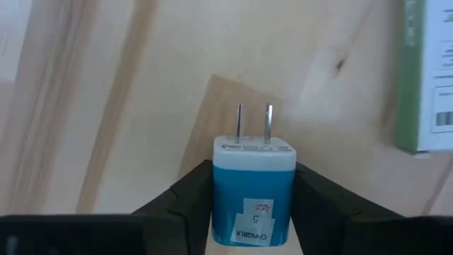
### How big is the gap between the gripper tips and the small blue-and-white plug charger at (253, 190)?
a. 0.014 meters
b. 0.025 meters
c. 0.008 meters
d. 0.004 meters
b

